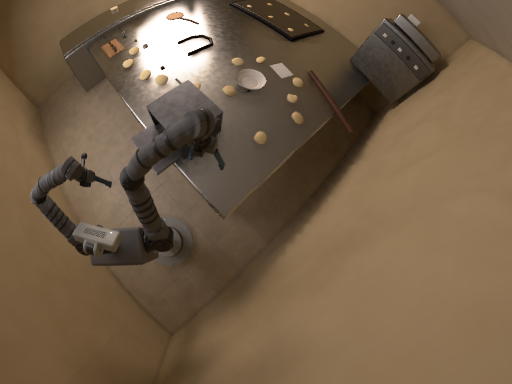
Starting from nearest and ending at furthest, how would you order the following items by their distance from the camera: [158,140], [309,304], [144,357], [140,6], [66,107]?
1. [158,140]
2. [309,304]
3. [144,357]
4. [140,6]
5. [66,107]

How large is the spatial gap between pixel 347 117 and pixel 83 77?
4.403 metres

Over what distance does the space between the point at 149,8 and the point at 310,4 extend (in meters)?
2.811

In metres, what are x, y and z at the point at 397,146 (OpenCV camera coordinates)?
(1.165, -0.375, 1.267)

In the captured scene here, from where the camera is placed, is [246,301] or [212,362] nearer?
[212,362]

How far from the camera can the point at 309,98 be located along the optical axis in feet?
5.937

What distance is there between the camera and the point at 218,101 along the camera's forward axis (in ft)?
5.130

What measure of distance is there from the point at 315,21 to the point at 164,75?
2.876 metres

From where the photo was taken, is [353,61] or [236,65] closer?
[236,65]

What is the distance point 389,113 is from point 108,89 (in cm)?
432.2

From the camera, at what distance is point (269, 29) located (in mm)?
2001

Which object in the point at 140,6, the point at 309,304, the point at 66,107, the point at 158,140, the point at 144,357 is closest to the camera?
the point at 158,140

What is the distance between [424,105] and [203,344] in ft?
9.334

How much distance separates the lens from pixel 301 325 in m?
0.664

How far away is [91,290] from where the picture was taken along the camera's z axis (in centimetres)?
114.5

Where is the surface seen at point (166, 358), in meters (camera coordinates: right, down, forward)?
(-0.826, 1.536, 1.178)

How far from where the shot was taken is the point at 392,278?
501mm

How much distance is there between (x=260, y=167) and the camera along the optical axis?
1.515 metres

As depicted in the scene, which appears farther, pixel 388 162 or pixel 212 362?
pixel 388 162

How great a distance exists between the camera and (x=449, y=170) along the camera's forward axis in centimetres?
56.0

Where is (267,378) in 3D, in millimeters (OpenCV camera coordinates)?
(43, 703, 488)

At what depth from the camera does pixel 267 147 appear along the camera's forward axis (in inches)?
61.69

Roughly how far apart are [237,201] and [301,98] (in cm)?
124.3
